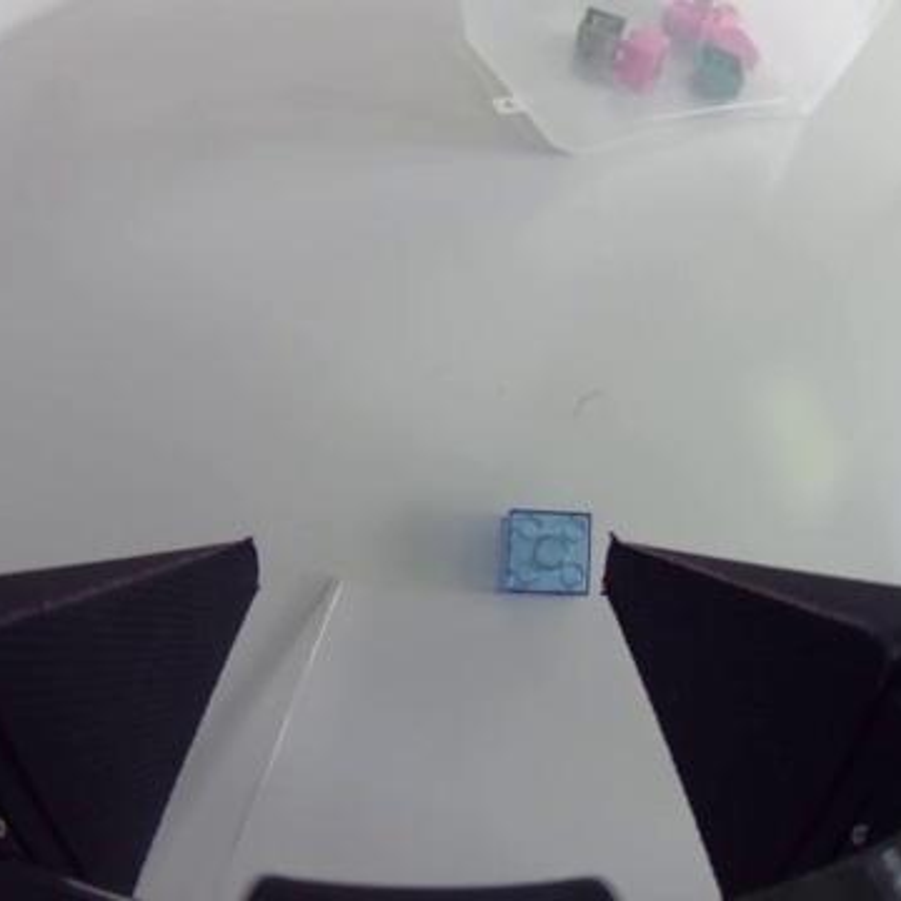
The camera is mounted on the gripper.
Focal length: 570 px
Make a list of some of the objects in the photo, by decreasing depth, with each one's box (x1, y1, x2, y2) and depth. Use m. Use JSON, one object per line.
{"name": "green toy brick", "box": [691, 45, 746, 100], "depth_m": 0.248}
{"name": "clear plastic container", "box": [461, 0, 891, 153], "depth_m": 0.243}
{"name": "pink toy brick", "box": [613, 30, 671, 90], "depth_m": 0.222}
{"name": "pink toy brick", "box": [701, 18, 761, 73], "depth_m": 0.221}
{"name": "green toy brick", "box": [576, 8, 626, 78], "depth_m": 0.201}
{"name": "blue toy brick", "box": [501, 508, 591, 596], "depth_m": 0.198}

